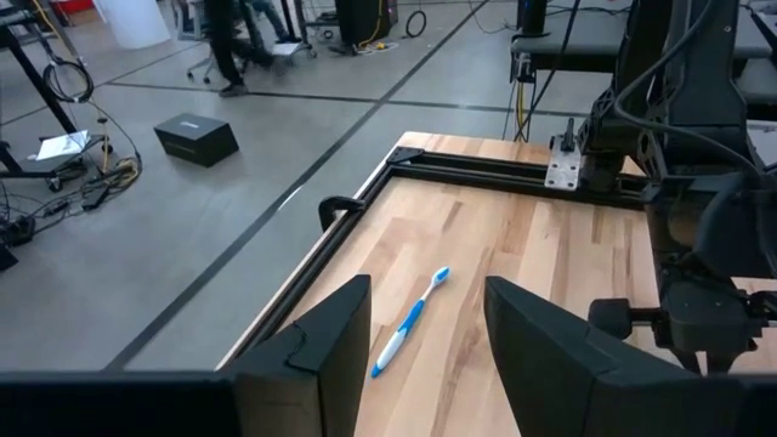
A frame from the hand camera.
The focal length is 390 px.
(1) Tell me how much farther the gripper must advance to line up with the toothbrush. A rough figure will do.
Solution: 31 centimetres
